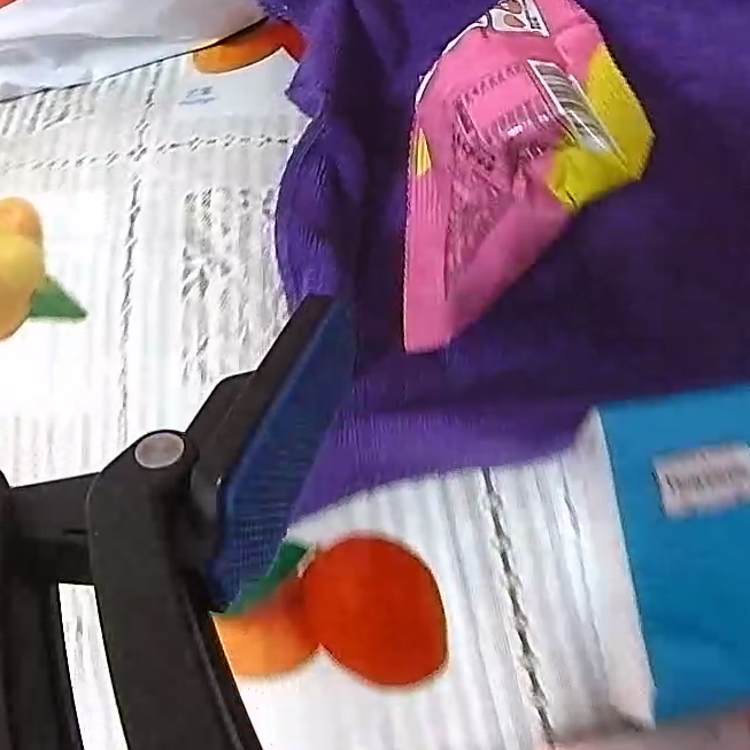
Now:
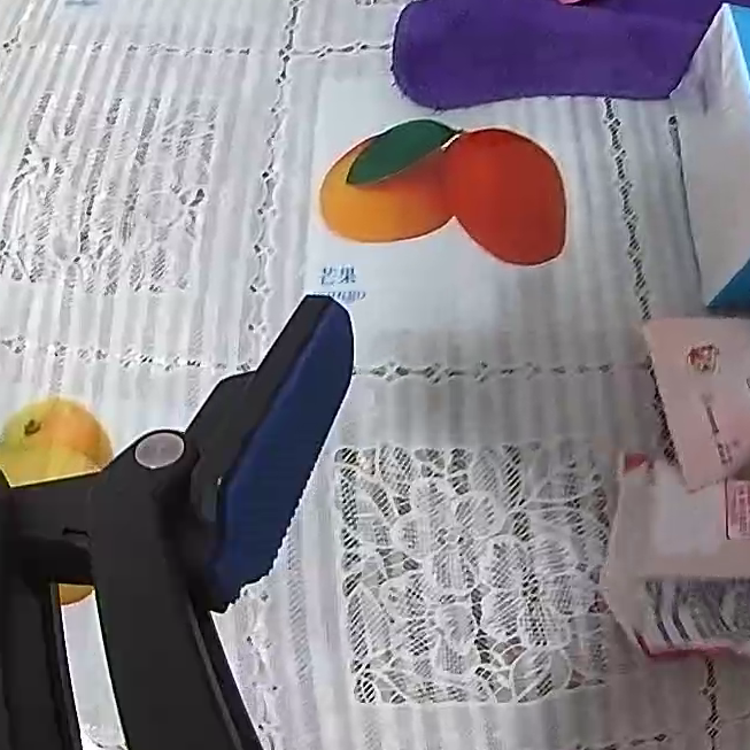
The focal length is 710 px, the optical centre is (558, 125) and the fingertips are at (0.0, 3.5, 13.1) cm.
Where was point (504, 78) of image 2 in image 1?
[359, 470]
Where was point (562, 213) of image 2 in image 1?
[441, 624]
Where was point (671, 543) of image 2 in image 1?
out of view
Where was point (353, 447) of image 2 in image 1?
out of view
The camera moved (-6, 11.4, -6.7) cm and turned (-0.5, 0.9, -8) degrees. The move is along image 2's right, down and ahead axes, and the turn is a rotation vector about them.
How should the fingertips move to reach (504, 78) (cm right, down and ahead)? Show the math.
Match in image 1: (359, 470)
Lens distortion: too large to triangulate
Depth by eye ≈ 25.4 cm
Right of the camera = (x − centre x) × depth ÷ focal length = (504 − 558) × 25.4 ÷ 710 = -1.9 cm
Down from the camera = (y − centre y) × depth ÷ focal length = (78 − 125) × 25.4 ÷ 710 = -1.7 cm
Offset = (right, down, depth) − fingertips = (-1.9, -1.7, 25.4) − (0.0, 3.5, 13.1) = (-1.9, -5.2, 12.3) cm
Between the fingers? no
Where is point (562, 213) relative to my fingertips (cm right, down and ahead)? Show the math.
Match in image 1: (441, 624)
Lens distortion: too large to triangulate
Depth by eye ≈ 24.1 cm
Right of the camera = (x − centre x) × depth ÷ focal length = (562 − 558) × 24.1 ÷ 710 = 0.1 cm
Down from the camera = (y − centre y) × depth ÷ focal length = (213 − 125) × 24.1 ÷ 710 = 3.0 cm
Offset = (right, down, depth) − fingertips = (0.1, 3.0, 24.1) − (0.0, 3.5, 13.1) = (0.1, -0.5, 11.0) cm
Between the fingers? no
